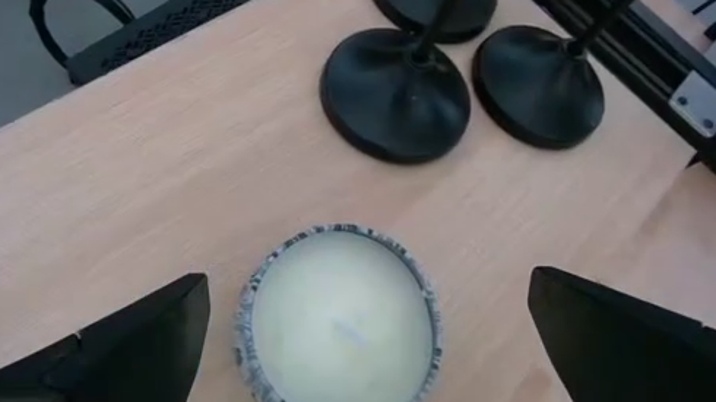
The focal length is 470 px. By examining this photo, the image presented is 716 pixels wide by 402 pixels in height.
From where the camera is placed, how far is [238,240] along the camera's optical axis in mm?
165

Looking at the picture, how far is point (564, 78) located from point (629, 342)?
6.69 inches

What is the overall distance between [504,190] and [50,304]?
0.175m

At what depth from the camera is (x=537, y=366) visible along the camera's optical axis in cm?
18.0

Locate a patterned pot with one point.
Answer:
[338, 331]

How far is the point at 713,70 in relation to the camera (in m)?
0.472

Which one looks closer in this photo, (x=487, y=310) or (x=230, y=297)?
(x=230, y=297)

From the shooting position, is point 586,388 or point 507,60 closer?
point 586,388

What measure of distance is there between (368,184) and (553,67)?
105 millimetres

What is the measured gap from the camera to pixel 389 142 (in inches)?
7.51

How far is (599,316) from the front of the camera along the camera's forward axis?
0.086 metres

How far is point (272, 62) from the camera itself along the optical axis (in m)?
0.198

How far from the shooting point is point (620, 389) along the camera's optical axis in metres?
0.082

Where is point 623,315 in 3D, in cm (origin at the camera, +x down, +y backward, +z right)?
(1.9, -8.2, 4.4)

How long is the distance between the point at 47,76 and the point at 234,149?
1.321 m

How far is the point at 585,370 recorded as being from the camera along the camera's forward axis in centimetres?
9.1

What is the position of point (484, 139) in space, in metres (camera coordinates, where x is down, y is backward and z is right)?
(-0.027, -0.214, 0.055)

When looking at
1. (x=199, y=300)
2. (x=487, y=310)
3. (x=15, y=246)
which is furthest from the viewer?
(x=487, y=310)
